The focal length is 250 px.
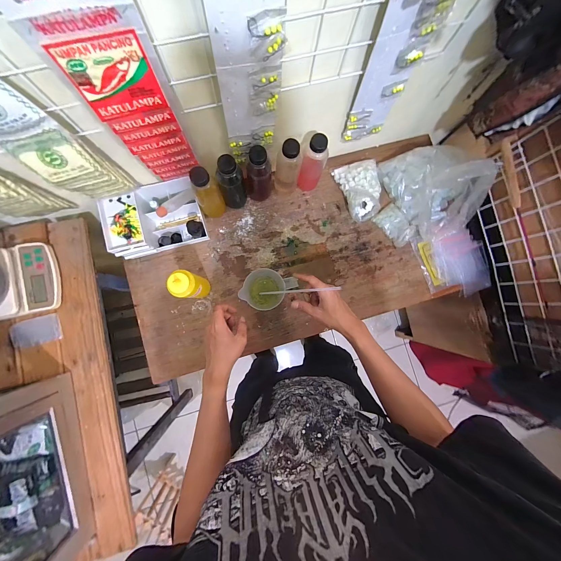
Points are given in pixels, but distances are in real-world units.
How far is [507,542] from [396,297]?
0.582 m

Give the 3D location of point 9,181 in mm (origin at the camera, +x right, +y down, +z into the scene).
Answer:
(-495, -181, 450)

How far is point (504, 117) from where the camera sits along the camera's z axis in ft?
1.623

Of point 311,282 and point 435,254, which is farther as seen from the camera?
point 435,254

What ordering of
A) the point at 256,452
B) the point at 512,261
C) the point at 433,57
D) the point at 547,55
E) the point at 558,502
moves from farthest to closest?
the point at 512,261 > the point at 433,57 > the point at 547,55 > the point at 256,452 > the point at 558,502

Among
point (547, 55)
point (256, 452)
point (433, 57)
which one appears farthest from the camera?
point (433, 57)

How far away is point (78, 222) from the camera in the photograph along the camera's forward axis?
1.994 ft

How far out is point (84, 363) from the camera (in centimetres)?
57.5

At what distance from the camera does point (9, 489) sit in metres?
0.447

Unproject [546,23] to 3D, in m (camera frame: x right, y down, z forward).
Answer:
(0.385, -0.372, 0.357)

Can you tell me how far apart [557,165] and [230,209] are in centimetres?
78.0

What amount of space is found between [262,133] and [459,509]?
0.633 metres

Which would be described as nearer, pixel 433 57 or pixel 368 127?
pixel 433 57

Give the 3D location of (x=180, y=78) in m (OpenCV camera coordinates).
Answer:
(-0.152, -0.308, 0.375)

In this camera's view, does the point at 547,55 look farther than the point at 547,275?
No

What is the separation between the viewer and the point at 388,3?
33.9 cm

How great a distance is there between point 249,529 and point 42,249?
0.690 metres

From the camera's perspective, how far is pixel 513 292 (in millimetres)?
699

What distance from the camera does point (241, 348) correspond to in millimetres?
488

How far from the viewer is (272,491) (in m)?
0.262

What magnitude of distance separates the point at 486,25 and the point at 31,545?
1.285 m

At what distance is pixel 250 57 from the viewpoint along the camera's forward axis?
13.78 inches

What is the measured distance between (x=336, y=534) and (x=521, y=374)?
2.642 ft
